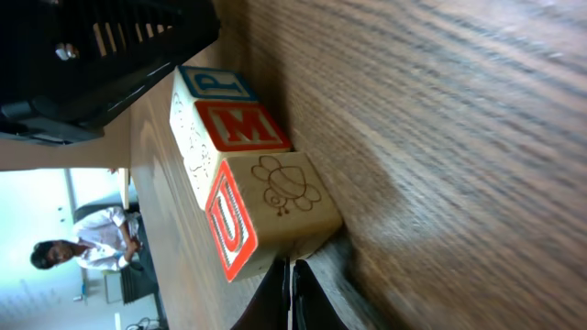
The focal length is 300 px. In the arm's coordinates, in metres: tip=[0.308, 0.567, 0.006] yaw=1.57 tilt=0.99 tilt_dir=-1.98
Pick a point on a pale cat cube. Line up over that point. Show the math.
Pale cat cube: at (271, 212)
Where the gripper would land: (321, 263)
Offset right in the image ≈ 0.004 m
Offset up in the image ≈ 0.022 m
Image right, in the arm's axes = (cos(yaw), sin(yaw)) = (cos(1.57), sin(1.57)) = (0.001, 1.000)
Image up, in the arm's axes = (-sin(yaw), cos(yaw)) = (-1.000, 0.001)
Move = offset right * image right + offset up * image up = 0.004 * (0.001, 1.000) + 0.022 * (-1.000, 0.001) = (-0.022, 0.004) m
Goal = tip + move = (0.308, 0.567) + (-0.022, 0.004) = (0.286, 0.571) m
Length of the move = sqrt((-0.022)^2 + 0.004^2) = 0.022 m
Lined up already (within 0.02 m)? 0.022 >= 0.02, so no
